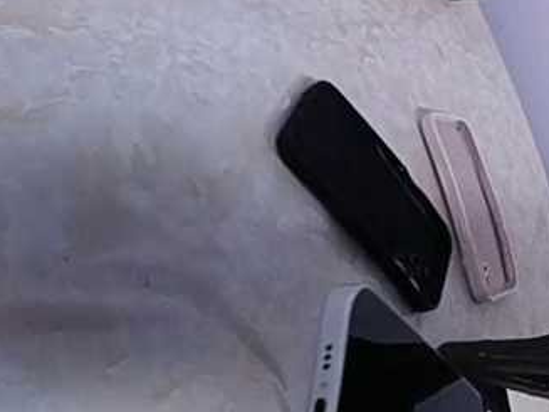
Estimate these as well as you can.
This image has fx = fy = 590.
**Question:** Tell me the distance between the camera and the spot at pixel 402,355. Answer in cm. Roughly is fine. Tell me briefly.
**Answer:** 15 cm from the camera.

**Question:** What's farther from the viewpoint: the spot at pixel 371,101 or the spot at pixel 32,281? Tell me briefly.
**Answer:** I'd go with the spot at pixel 371,101.

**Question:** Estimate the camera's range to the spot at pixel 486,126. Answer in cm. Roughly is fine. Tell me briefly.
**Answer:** About 55 cm.

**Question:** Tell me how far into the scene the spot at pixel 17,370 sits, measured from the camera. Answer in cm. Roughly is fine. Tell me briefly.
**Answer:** 19 cm or so.

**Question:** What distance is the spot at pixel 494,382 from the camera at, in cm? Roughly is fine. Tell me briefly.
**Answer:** It's 20 cm away.

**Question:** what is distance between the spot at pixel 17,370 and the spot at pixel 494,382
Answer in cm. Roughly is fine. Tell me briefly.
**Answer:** They're about 17 cm apart.

